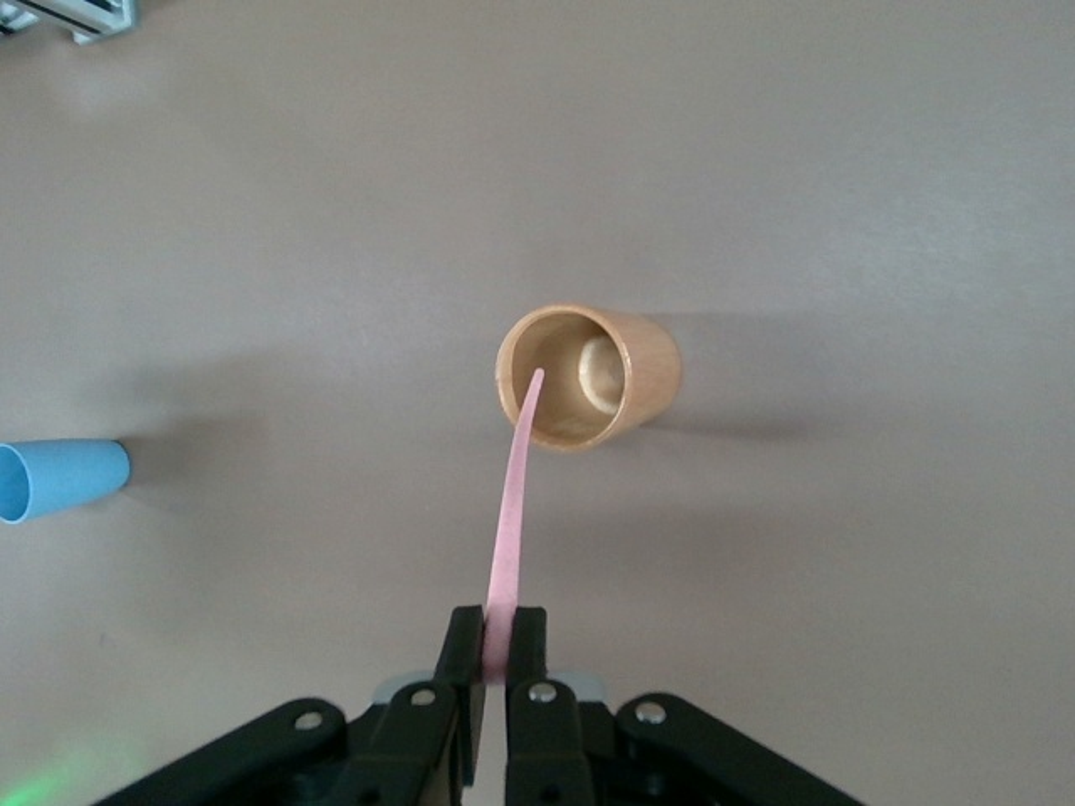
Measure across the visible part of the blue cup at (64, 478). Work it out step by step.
Physical size: about 7.0 cm
Edge pixels: (61, 438), (67, 509)
Size in pixels = sqrt((67 - 61)^2 + (509 - 438)^2) = 71 px
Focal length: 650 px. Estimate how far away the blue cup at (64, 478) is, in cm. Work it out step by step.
Distance from the camera = focal length * physical size / size in pixels = 650 * 7.0 / 71 = 64.1 cm
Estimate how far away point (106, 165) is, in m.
0.664
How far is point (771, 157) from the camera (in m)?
0.412
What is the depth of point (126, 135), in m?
0.647
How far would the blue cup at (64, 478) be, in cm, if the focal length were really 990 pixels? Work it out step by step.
Distance from the camera = focal length * physical size / size in pixels = 990 * 7.0 / 71 = 97.6 cm
